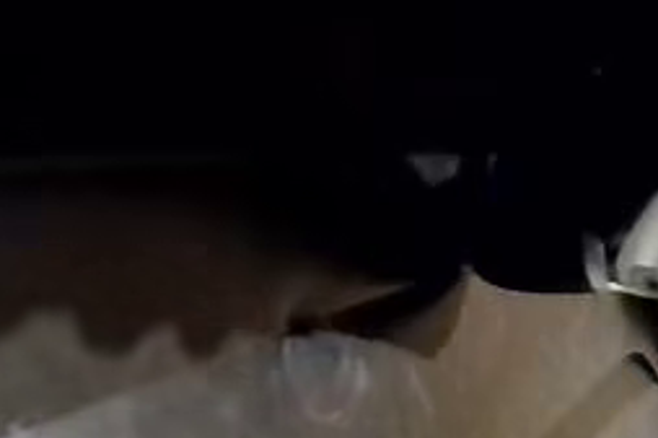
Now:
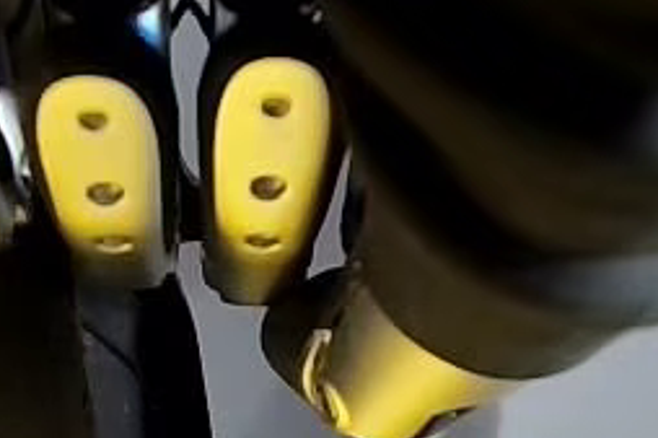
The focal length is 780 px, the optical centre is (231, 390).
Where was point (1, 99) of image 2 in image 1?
moved
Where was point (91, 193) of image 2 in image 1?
moved
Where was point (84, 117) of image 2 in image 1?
moved
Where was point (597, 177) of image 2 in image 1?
on the gripper
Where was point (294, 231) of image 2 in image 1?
moved
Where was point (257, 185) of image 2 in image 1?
moved
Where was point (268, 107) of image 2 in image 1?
moved
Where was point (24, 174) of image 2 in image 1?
moved
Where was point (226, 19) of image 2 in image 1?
moved
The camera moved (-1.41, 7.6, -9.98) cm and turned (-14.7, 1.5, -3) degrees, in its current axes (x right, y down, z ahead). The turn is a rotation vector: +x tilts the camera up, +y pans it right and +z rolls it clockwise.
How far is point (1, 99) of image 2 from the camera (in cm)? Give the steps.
Same point in image 1: it moved, so can't triangulate
Depth by eye ≈ 8.8 cm
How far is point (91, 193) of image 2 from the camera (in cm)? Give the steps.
Same point in image 1: it moved, so can't triangulate
Depth by eye ≈ 9.4 cm
